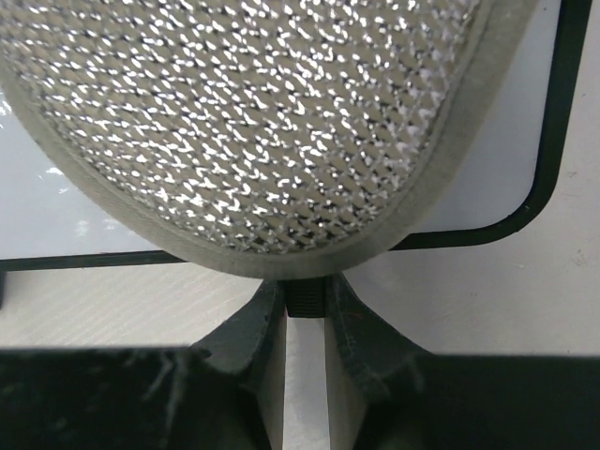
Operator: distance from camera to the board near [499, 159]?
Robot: 0.131m.
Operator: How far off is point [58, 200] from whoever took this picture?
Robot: 0.167m.
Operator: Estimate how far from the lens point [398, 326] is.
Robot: 0.134m.
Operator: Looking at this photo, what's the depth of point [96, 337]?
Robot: 0.167m.
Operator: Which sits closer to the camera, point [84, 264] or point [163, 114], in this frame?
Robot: Point [163, 114].
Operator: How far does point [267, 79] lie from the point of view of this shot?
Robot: 0.109m.
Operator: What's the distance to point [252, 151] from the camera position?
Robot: 0.117m.
